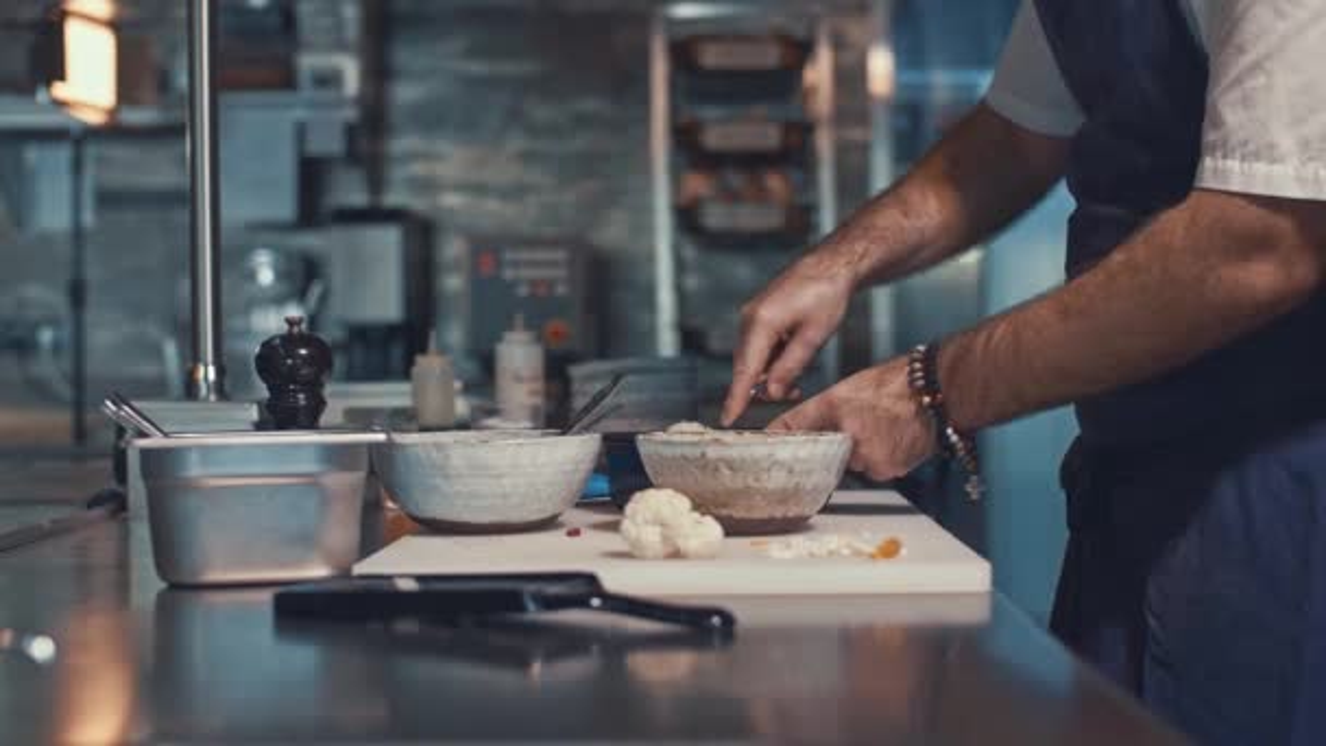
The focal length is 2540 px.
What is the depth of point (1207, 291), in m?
1.740
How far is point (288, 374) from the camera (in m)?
1.913
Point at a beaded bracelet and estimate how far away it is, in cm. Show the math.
Location: (941, 415)
Edge pixels: (914, 347), (980, 498)
Span in the image = √((980 - 914)² + (498 - 347)²) = 165 px
Actual span ≈ 12.3 cm
Distance from the camera = focal length × actual span / span in the image = 2540 × 12.3 / 165 = 189.3 cm
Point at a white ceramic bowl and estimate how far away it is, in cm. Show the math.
Location: (485, 476)
Edge pixels: (378, 476), (587, 476)
Span in the image = 587 - 378 = 209 px
Actual span ≈ 14.5 cm
Distance from the camera = focal length × actual span / span in the image = 2540 × 14.5 / 209 = 176.2 cm
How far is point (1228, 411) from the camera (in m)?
1.891
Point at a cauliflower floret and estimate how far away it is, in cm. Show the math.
Location: (668, 526)
Edge pixels: (627, 513), (720, 542)
Span in the image = √((720 - 627)² + (542 - 513)²) = 97 px
Actual span ≈ 6.3 cm
Distance from the camera = focal length × actual span / span in the image = 2540 × 6.3 / 97 = 165.0 cm
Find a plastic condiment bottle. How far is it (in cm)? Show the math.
Location: (520, 376)
Edge pixels: (517, 315), (522, 422)
Span in the image = √((522 - 517)² + (422 - 315)²) = 107 px
Actual span ≈ 13.9 cm
Distance from the camera = focal length × actual span / span in the image = 2540 × 13.9 / 107 = 330.0 cm
